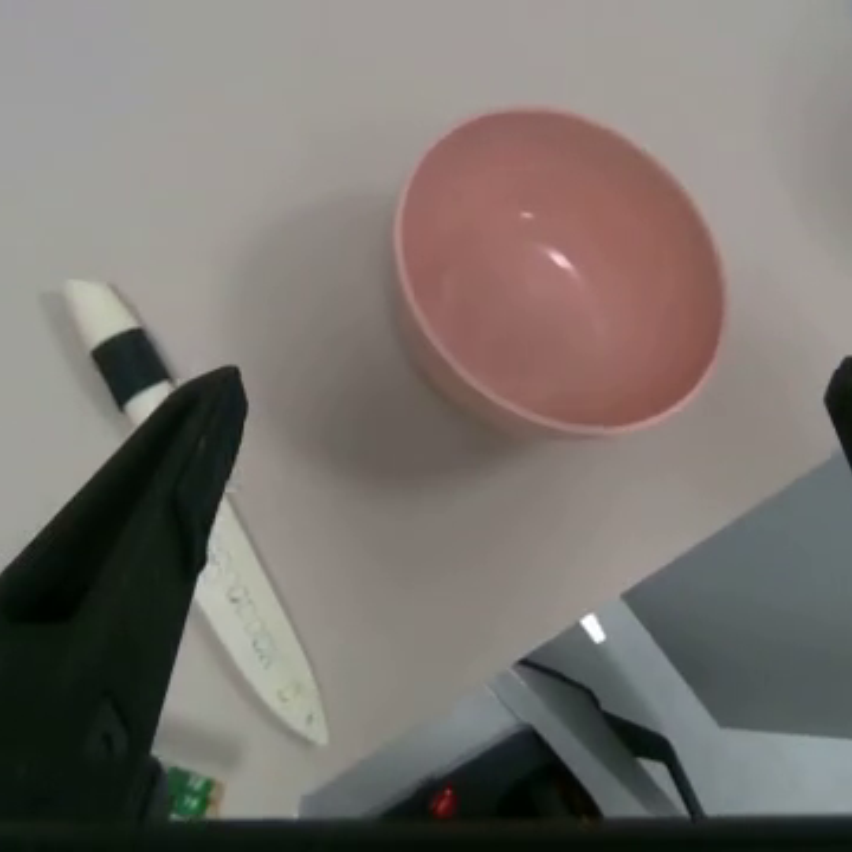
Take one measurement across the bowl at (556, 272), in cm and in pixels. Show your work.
Real span ≈ 13.9 cm
Endpoints: (398, 272), (720, 272)
Apparent span = 720 - 398 = 322 px
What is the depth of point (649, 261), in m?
0.359
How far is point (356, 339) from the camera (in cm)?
35.6
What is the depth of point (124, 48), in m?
0.365
